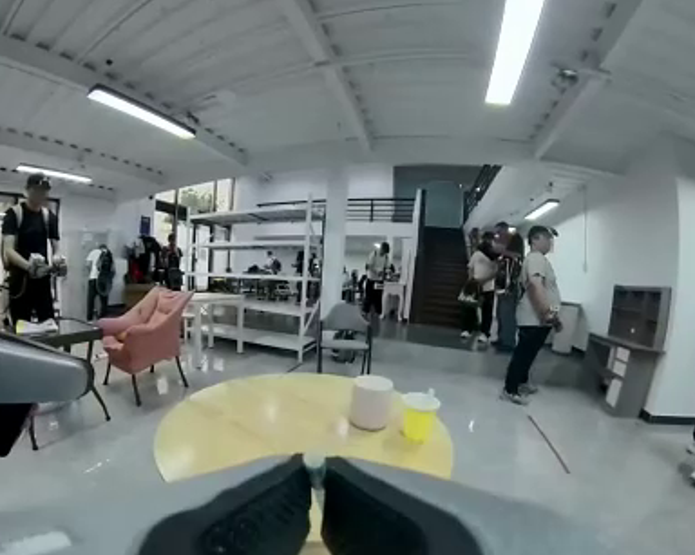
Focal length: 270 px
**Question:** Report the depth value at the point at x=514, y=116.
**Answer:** approximately 2.74 meters

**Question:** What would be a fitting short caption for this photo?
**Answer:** Robot gripper facing a round table

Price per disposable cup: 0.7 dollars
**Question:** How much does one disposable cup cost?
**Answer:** One disposable cup costs 0.7 dollars.

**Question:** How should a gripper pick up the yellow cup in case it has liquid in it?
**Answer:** Grip it gently around the sides and keep it upright.

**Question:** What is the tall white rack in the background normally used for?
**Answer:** Storing items on shelves

